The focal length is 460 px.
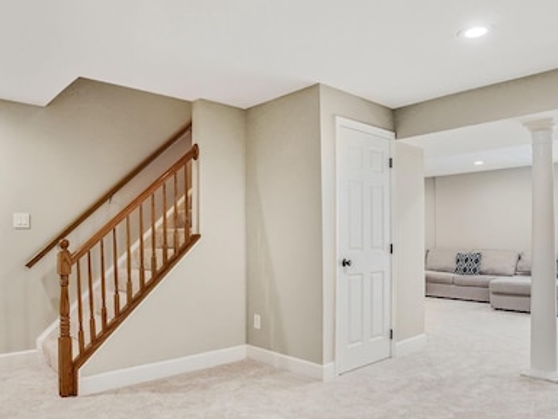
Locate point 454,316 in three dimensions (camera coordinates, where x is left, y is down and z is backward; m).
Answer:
(-2.33, 1.44, -6.20)

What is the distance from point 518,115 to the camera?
3.59 metres

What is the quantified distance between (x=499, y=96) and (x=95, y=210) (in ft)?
11.7

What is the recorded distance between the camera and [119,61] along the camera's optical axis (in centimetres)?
307

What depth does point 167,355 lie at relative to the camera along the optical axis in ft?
11.6

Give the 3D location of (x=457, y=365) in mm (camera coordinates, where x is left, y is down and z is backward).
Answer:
(-1518, 1344, -3949)

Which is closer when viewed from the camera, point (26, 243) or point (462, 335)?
point (26, 243)

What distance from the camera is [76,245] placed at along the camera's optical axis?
413 cm

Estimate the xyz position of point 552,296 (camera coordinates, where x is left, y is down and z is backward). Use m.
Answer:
(-2.14, 0.69, -3.69)

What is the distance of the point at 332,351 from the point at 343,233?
0.94 m

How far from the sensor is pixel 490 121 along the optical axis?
3743mm

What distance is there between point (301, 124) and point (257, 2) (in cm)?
146

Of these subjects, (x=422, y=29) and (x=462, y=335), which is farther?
(x=462, y=335)

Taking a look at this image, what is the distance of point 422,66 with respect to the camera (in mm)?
3311

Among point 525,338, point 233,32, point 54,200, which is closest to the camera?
point 233,32

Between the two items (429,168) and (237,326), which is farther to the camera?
(429,168)

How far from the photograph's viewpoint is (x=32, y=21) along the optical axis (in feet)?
8.02

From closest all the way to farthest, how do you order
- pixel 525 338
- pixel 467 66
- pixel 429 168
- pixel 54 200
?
pixel 467 66, pixel 54 200, pixel 525 338, pixel 429 168

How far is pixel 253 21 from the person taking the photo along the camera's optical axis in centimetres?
258

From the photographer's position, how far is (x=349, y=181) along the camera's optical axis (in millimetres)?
3825

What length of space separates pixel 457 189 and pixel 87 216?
22.9ft

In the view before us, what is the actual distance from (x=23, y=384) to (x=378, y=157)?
3402 millimetres

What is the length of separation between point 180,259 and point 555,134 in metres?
3.29
